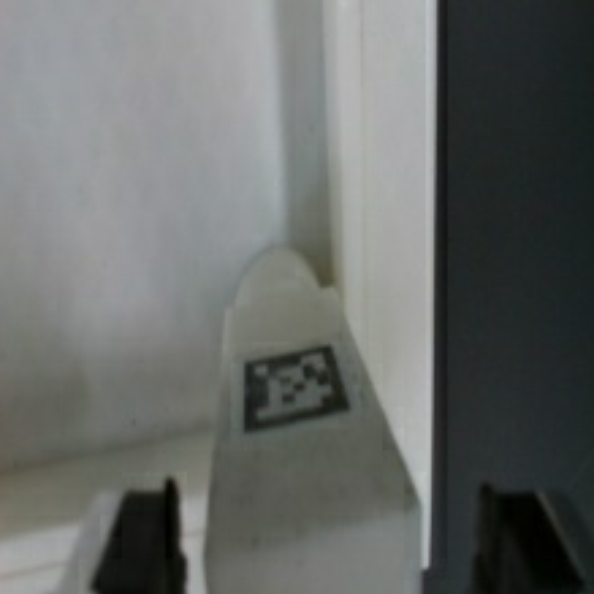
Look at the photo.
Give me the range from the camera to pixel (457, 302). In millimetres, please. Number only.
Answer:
160
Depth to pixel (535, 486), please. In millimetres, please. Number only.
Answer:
177
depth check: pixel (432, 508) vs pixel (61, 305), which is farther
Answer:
pixel (432, 508)
